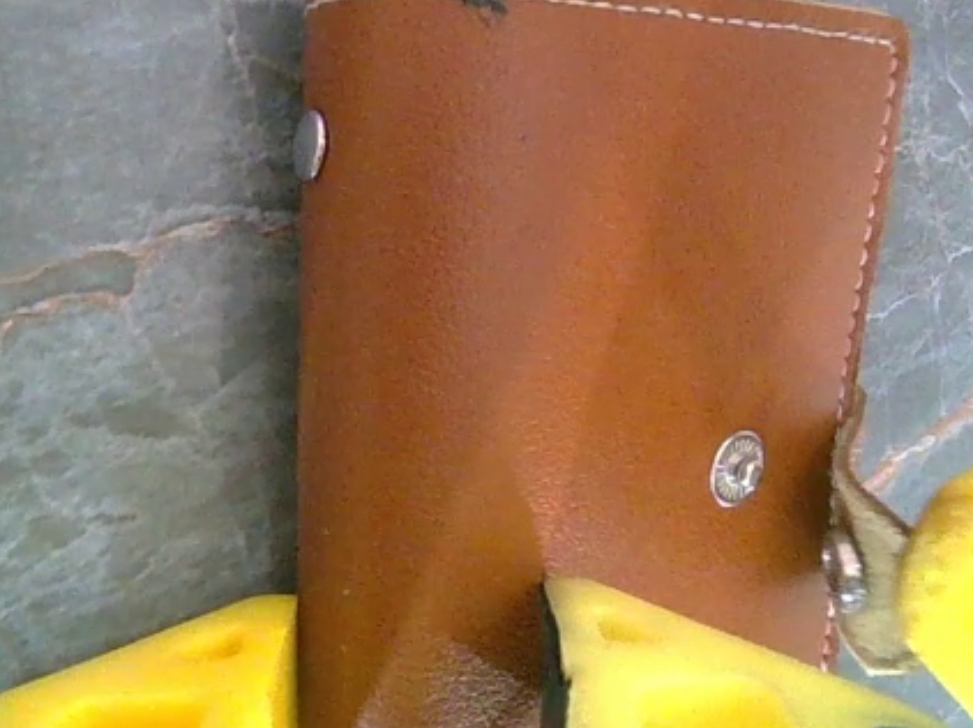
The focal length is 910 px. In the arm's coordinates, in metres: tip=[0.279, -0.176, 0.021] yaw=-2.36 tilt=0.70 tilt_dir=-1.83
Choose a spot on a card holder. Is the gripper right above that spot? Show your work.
Card holder: at (593, 273)
Where the gripper would land: (431, 632)
Offset right in the image ≈ 0.012 m
Offset up in the image ≈ 0.038 m
Image right, in the arm's axes = (cos(yaw), sin(yaw)) = (cos(-2.36), sin(-2.36)) = (-0.710, -0.704)
Image up, in the arm's axes = (-sin(yaw), cos(yaw)) = (0.704, -0.710)
Move = offset right · image right + offset up · image up = 0.012 · (-0.710, -0.704) + 0.038 · (0.704, -0.710) = (0.018, -0.035) m
Goal = tip + move = (0.279, -0.176) + (0.018, -0.035) = (0.297, -0.211) m
Length of the move = √(0.018² + (-0.035)²) = 0.039 m
Lined up (within 0.02 m)? 0.039 ≥ 0.02, so no
